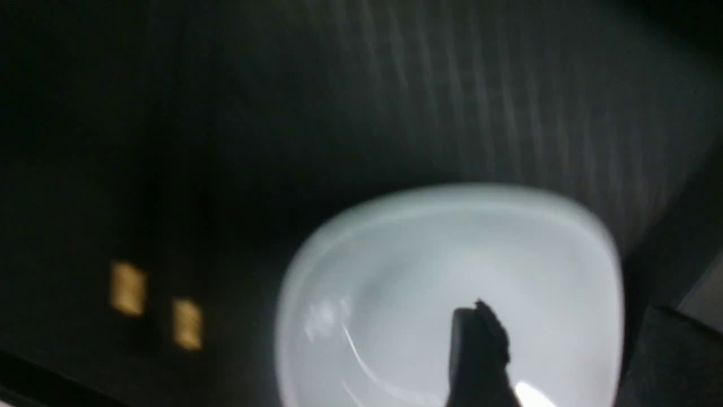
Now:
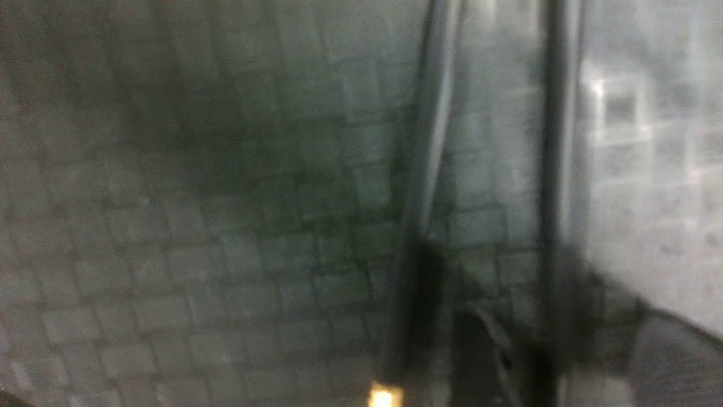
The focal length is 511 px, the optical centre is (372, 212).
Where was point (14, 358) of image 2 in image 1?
out of view
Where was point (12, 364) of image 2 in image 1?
out of view
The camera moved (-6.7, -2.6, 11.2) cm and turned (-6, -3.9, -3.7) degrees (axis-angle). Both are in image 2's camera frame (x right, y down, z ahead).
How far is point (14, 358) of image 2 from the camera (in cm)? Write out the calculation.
In image 1: out of view, so can't triangulate
Estimated depth ≈ 12.1 cm
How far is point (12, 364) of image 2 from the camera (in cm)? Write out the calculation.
In image 1: out of view, so can't triangulate
Estimated depth ≈ 12.2 cm
